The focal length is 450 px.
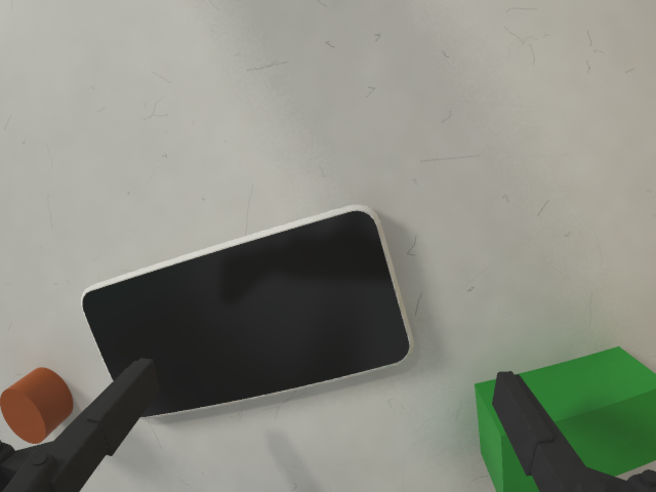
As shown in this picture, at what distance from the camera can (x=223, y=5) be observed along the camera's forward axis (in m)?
0.166

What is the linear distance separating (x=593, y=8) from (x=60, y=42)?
0.248 metres

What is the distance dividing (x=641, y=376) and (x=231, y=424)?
0.187 m

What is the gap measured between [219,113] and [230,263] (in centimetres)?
6.2

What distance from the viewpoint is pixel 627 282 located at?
0.570 feet

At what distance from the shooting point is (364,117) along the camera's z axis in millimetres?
171

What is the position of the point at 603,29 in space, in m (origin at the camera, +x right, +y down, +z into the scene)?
(0.120, -0.098, 0.155)

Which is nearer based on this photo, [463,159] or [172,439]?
[463,159]

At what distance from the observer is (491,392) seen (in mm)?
176

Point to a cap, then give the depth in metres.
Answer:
(36, 405), 0.177 metres

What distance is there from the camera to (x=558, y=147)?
0.167 m

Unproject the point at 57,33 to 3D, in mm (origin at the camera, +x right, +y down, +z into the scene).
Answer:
(-133, -102, 173)

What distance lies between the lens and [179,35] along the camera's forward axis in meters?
0.170

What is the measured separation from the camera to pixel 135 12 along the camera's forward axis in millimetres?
169

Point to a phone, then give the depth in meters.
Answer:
(257, 314), 0.180 meters

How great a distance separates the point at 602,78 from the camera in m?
0.159

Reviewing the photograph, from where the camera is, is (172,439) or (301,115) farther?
(172,439)

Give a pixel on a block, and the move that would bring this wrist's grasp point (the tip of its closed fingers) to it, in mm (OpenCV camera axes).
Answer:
(588, 413), offset (101, 21, 10)

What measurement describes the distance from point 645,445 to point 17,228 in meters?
0.311
